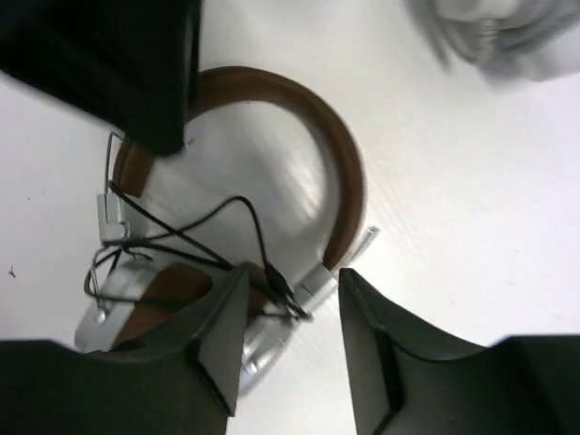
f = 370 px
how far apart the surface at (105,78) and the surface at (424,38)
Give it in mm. I'd say 200 mm.
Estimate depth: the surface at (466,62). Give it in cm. I'd estimate 22.9 cm.
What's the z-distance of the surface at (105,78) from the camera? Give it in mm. Roughly 124 mm from the viewpoint.
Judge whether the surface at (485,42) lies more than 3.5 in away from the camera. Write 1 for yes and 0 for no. 1
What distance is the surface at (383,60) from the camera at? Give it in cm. 23.6 cm or so.
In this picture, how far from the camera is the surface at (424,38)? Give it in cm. Looks like 23.7 cm.
